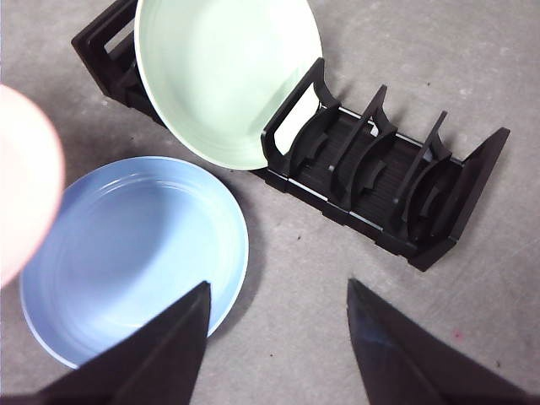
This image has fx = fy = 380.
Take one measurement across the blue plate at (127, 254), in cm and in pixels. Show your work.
Physical span ≈ 19.6 cm
Edges: (19, 282), (247, 229)
Apparent span = sqrt((247 - 19)^2 + (282 - 229)^2) = 234 px
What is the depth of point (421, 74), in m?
0.447
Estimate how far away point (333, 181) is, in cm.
33.2
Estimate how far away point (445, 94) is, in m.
0.434
